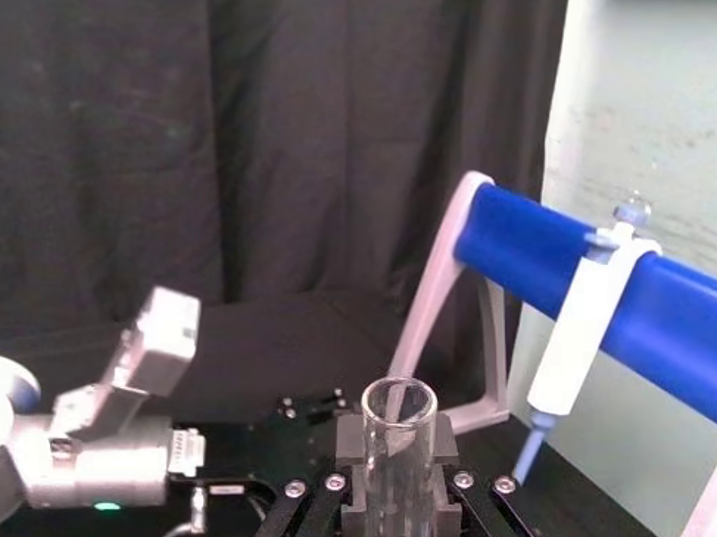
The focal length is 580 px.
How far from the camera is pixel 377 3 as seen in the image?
28.56 inches

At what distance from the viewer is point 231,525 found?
1.557ft

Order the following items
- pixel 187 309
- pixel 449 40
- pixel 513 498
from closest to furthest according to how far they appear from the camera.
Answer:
1. pixel 513 498
2. pixel 187 309
3. pixel 449 40

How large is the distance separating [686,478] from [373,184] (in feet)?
1.930

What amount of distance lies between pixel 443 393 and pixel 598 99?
47.3 centimetres

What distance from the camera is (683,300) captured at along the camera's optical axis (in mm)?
335

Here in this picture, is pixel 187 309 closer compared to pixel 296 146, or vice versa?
pixel 187 309

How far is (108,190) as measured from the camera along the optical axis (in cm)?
68.6

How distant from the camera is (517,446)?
59.0cm

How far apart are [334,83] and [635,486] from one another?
0.732 metres

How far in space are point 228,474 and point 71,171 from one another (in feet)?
1.473

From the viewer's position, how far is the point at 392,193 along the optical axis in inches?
33.41

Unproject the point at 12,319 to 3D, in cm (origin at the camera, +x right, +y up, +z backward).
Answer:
(-42.8, -6.4, -70.7)

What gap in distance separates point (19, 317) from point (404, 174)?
21.28 inches

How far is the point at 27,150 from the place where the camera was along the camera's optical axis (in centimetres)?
63.0

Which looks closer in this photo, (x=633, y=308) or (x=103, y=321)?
(x=633, y=308)

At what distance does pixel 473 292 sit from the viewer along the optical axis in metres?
0.949

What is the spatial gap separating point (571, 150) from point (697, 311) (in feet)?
1.932

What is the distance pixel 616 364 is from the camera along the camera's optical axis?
867 mm

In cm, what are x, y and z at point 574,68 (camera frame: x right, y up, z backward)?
(31.3, 29.1, -83.4)

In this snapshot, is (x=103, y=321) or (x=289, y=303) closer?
(x=103, y=321)

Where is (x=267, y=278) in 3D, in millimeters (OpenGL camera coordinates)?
(-134, -15, -849)

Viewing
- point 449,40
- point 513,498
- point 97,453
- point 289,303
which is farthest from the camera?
point 289,303
